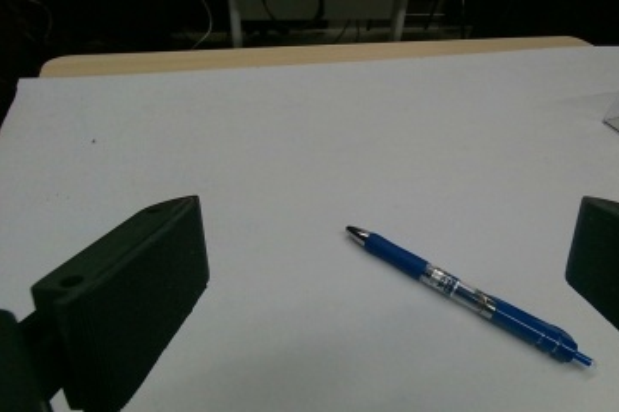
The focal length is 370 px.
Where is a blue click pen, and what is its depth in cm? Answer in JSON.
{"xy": [463, 290], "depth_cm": 20.8}
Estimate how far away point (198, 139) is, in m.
0.289
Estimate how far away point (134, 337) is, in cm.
6.5
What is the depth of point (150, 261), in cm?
6.8
